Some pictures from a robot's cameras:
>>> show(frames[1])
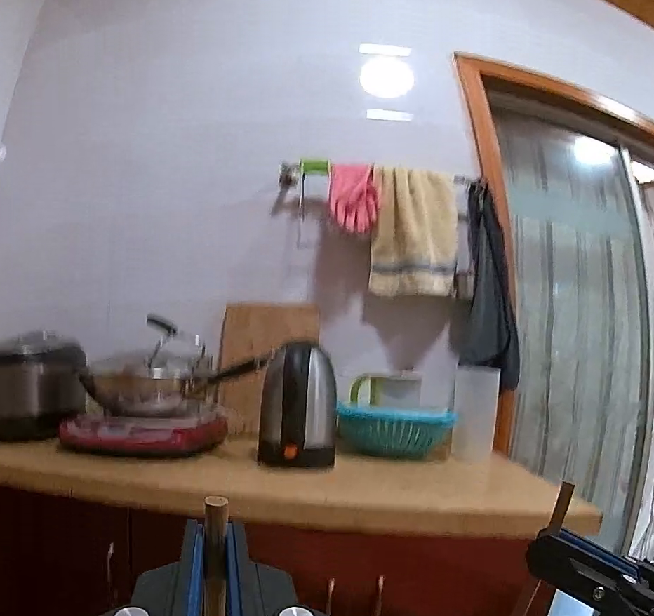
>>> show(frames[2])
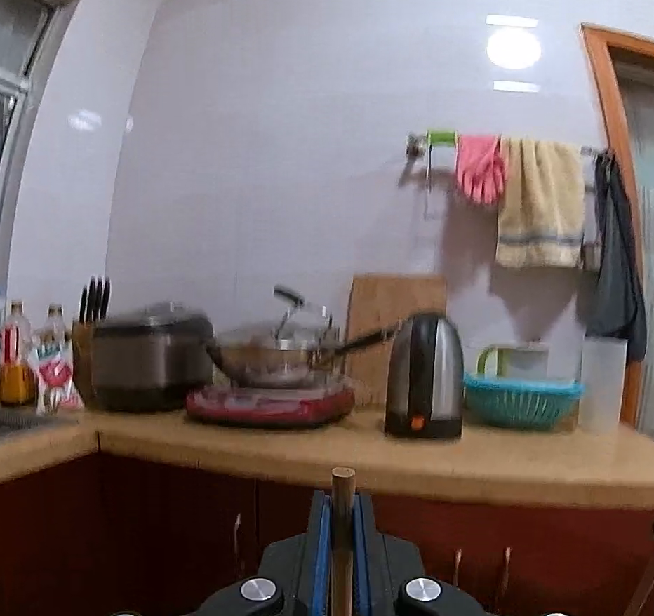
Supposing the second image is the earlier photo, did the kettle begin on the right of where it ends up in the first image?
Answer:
yes
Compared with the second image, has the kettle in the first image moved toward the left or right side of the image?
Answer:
left
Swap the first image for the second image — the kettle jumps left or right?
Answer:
right
